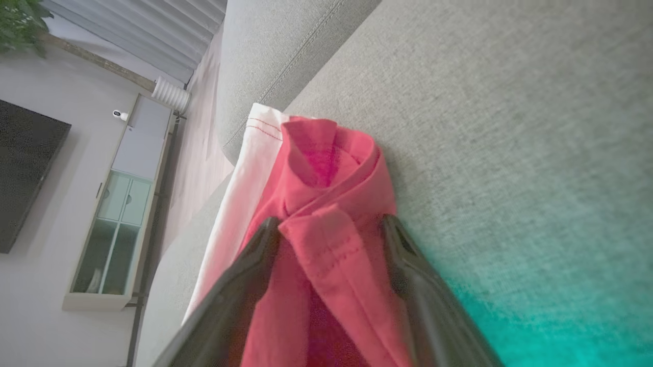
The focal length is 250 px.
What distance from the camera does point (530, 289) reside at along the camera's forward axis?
0.064 meters

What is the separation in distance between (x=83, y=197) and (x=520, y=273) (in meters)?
2.791

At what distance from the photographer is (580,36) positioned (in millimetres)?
69

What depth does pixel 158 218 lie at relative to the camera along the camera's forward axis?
217.4cm

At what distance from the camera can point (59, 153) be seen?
2.007 meters

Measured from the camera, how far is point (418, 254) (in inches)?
3.29

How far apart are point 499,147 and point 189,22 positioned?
3.977m

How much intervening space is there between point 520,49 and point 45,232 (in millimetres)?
2659

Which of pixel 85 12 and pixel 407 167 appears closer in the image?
pixel 407 167

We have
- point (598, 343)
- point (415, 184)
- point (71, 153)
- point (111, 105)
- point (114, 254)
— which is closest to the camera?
point (598, 343)

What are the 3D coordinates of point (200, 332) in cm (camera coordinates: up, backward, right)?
(-3.2, -6.1, -3.1)

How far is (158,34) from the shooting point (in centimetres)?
296.8

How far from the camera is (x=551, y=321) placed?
0.060 meters

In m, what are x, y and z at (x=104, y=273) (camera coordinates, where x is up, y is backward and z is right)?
(-0.478, -1.671, -1.523)

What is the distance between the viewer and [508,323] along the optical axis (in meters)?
0.067

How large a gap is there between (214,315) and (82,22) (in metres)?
4.295

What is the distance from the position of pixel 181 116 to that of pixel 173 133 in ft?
1.153

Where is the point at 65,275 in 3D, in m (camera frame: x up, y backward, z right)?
(-0.504, -1.679, -1.831)

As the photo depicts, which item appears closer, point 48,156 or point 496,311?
point 496,311

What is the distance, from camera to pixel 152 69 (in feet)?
10.332

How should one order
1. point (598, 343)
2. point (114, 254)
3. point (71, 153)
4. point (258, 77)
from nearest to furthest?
1. point (598, 343)
2. point (258, 77)
3. point (114, 254)
4. point (71, 153)

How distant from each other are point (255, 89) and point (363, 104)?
12.88 inches

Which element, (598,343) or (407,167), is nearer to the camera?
(598,343)
